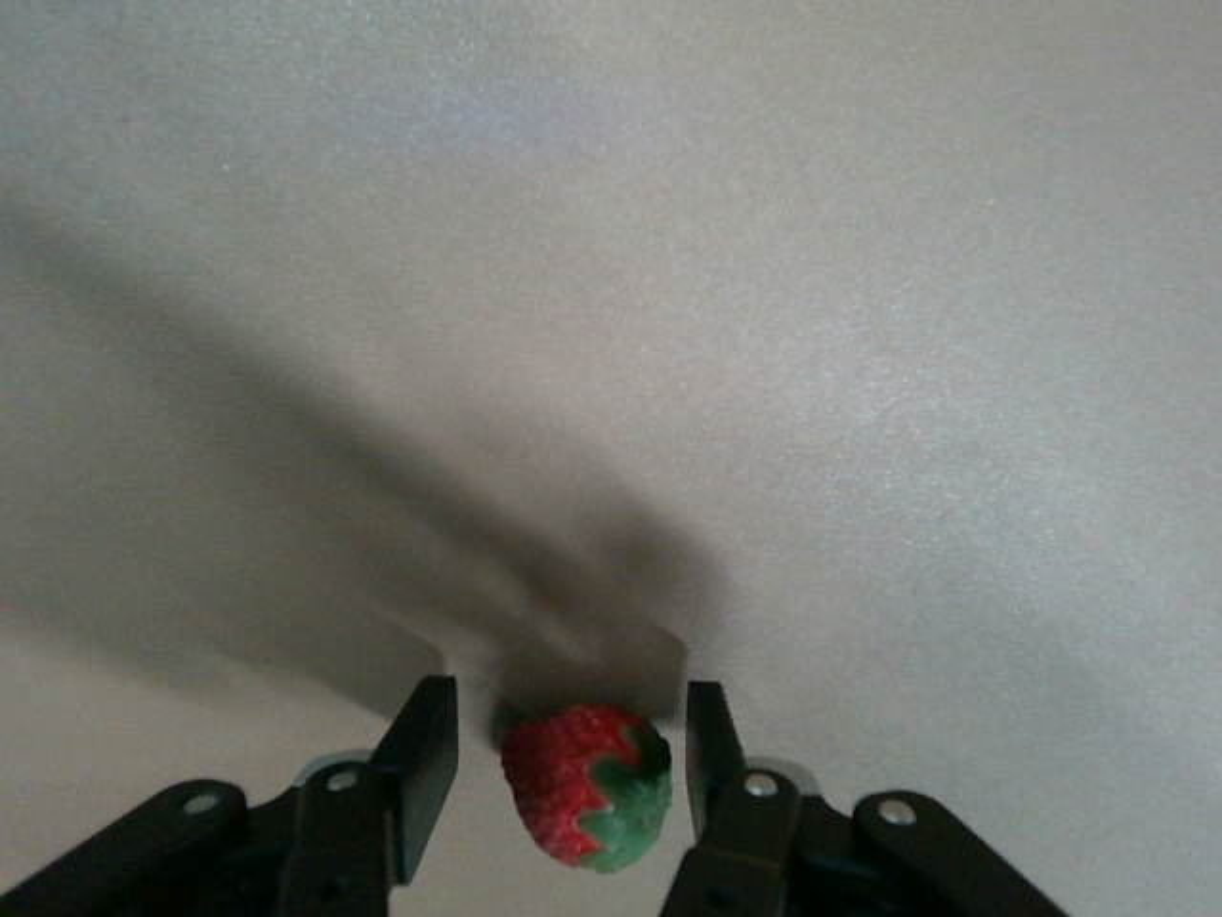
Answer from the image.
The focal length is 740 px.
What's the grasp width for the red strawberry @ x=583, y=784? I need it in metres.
0.031 m

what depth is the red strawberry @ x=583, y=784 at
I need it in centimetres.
13.5 cm

